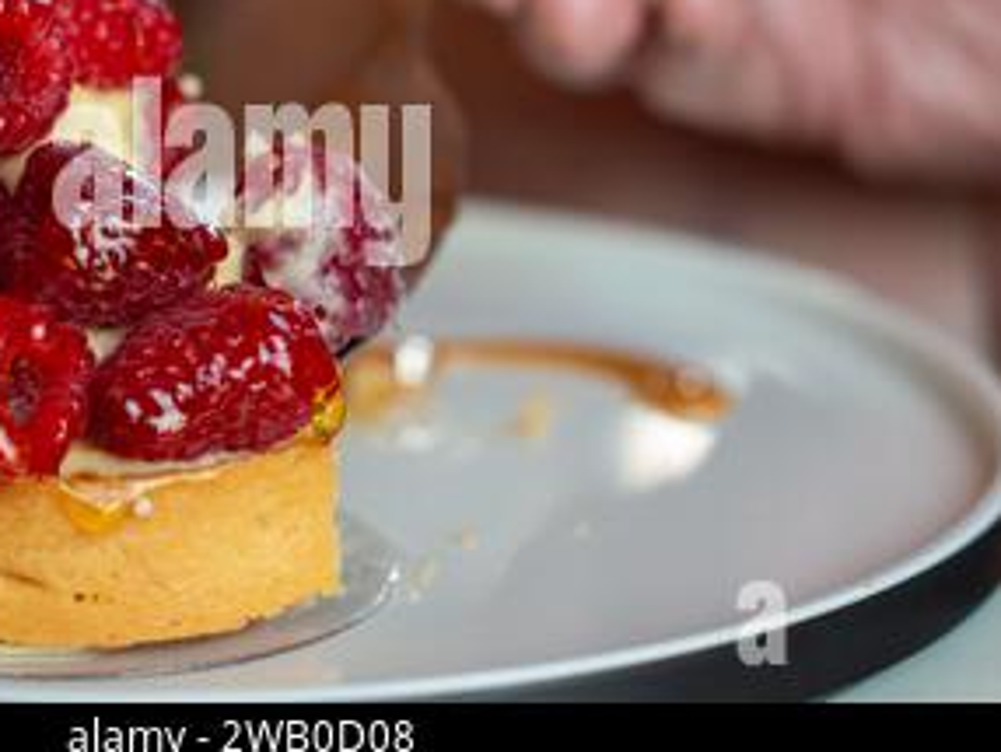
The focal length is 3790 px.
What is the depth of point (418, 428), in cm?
55.3
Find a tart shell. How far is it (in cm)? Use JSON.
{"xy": [50, 543], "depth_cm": 47.2}
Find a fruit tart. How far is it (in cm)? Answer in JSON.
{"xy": [47, 341], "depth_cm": 46.2}
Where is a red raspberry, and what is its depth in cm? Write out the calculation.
Location: (211, 376)
Edge pixels: (92, 414), (323, 344)
Span in the image = sqrt((323 - 92)^2 + (414 - 344)^2) = 241 px
Physical span ≈ 3.0 cm
Depth = focal length * physical span / span in the image = 3790 * 3.0 / 241 = 47.2 cm
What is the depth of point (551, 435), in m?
0.552
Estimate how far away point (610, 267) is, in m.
0.632
